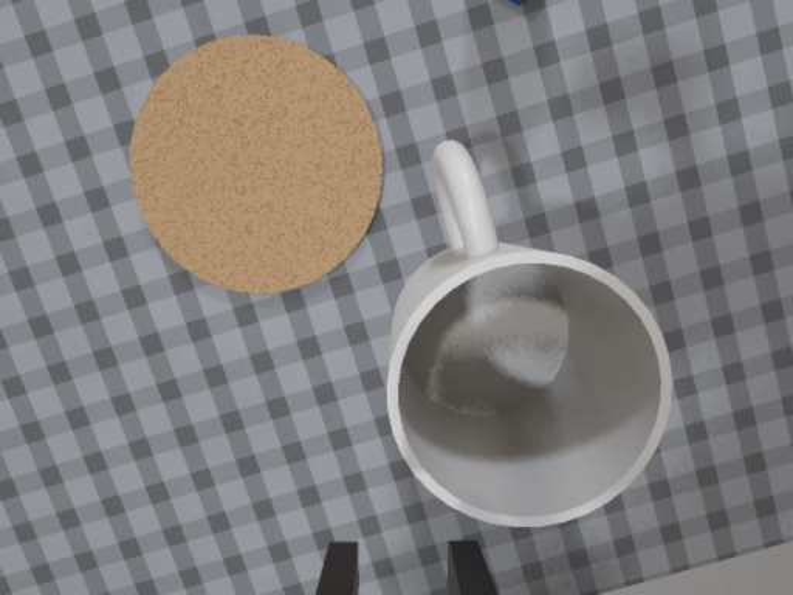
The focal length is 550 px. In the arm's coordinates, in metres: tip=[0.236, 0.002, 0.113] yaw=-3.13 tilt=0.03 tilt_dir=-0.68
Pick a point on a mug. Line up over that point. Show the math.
Mug: pixel (521, 371)
Where the gripper would land: (401, 384)
Offset right in the picture ≈ 0.051 m
Offset up in the picture ≈ 0.007 m
Picture right, in the arm's axes = (cos(yaw), sin(yaw)) = (cos(-3.13), sin(-3.13)) = (-1.000, -0.012)
Picture up, in the arm's axes = (-sin(yaw), cos(yaw)) = (0.012, -1.000)
Move = offset right × picture right + offset up × picture up = 0.051 × (-1.000, -0.012) + 0.007 × (0.012, -1.000) = (-0.051, -0.008) m
New position = tip + move = (0.236, 0.002) + (-0.051, -0.008) = (0.185, -0.006) m
Distance to move = √((-0.051)² + (-0.008)²) = 0.052 m
Lined up already (within 0.02 m)? 0.052 ≥ 0.02, so no
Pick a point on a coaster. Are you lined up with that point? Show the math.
Coaster: pixel (256, 163)
Where the gripper would land: (401, 384)
Offset right in the picture ≈ -0.060 m
Offset up in the picture ≈ 0.094 m
Picture right, in the arm's axes = (cos(yaw), sin(yaw)) = (cos(-3.13), sin(-3.13)) = (-1.000, -0.012)
Picture up, in the arm's axes = (-sin(yaw), cos(yaw)) = (0.012, -1.000)
Move = offset right × picture right + offset up × picture up = -0.060 × (-1.000, -0.012) + 0.094 × (0.012, -1.000) = (0.061, -0.093) m
New position = tip + move = (0.236, 0.002) + (0.061, -0.093) = (0.297, -0.091) m
Distance to move = √(0.061² + (-0.093)²) = 0.111 m
Lined up (within 0.02 m)? 0.111 ≥ 0.02, so no
